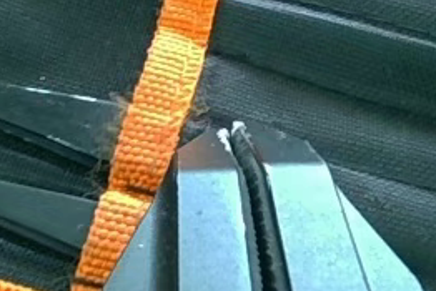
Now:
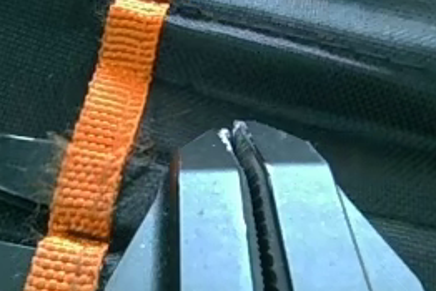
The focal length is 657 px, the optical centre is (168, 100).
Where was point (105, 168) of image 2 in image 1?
[164, 129]
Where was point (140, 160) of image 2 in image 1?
[196, 123]
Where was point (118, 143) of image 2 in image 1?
[176, 107]
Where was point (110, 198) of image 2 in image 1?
[163, 161]
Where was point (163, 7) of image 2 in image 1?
out of view
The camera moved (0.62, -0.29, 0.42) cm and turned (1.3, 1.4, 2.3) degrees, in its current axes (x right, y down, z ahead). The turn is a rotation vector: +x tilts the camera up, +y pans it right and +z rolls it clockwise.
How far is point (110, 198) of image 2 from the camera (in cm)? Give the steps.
In image 1: (163, 161)
Lens distortion: small
With the camera's turn undone = (163, 161) rotated by (-1.3, -1.4, -2.3) degrees = (150, 177)
Disparity in x = 150 - 110 = 40 px
Pixels from centre = 150 - 168 = -18 px
Depth = (focal length * move right - pixels from centre * move ahead) / disparity = (657 * 0.62 - (-18) * 0.42) / 40 = (407.34 - (-7.56)) / 40 = 414.9 / 40 = 10.4 cm
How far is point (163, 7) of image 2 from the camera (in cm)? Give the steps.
In image 1: out of view, so can't triangulate
Depth by eye: about 12.1 cm
